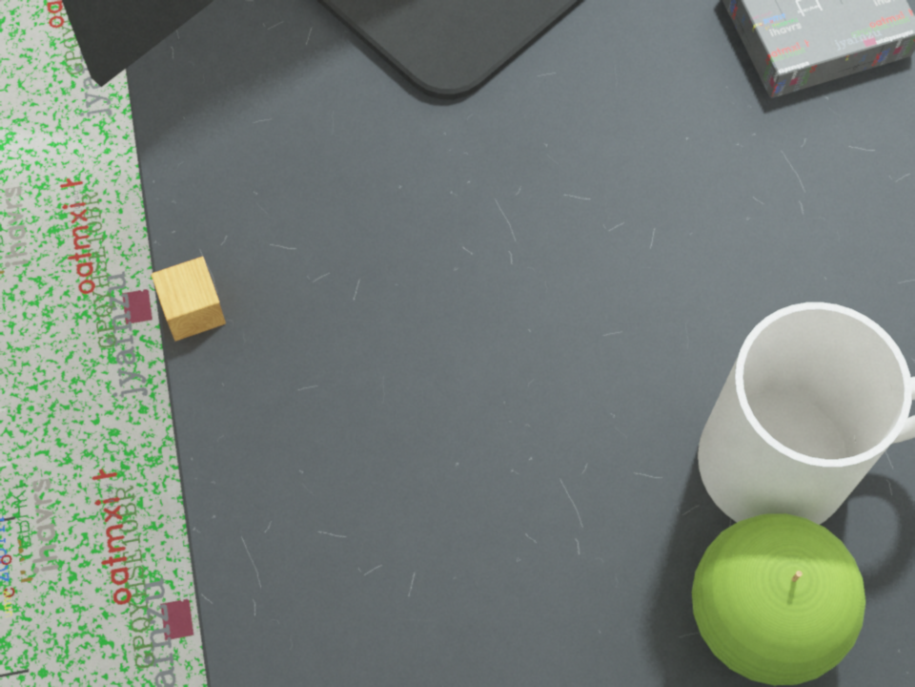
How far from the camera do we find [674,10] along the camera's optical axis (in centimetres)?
90.5

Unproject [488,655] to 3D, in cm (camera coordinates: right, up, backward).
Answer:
(1.5, -15.2, -75.8)

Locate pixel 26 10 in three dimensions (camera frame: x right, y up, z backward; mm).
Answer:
(-485, 375, -1745)

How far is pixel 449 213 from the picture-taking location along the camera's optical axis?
851 mm

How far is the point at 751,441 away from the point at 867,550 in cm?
12.5

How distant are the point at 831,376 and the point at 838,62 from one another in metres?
0.20

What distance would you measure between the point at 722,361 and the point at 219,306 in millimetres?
265

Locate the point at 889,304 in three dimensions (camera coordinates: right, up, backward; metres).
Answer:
(0.232, 0.021, -0.833)

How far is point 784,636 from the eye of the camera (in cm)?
69.6

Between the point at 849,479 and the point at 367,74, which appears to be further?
the point at 367,74

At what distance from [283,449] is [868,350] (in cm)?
29.5

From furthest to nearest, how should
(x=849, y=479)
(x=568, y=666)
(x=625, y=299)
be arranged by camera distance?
(x=625, y=299)
(x=568, y=666)
(x=849, y=479)

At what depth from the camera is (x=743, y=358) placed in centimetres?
70.1

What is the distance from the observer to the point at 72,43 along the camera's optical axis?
1729 millimetres

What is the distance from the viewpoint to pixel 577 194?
857mm

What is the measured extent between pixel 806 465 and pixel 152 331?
1.03m

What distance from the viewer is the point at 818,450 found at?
0.80 metres

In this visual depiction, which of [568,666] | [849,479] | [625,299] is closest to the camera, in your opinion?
[849,479]

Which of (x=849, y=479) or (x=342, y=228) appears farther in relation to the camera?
(x=342, y=228)

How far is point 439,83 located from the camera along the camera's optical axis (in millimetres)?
872

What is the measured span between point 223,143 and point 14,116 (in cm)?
90.7

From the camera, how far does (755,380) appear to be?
0.79 m
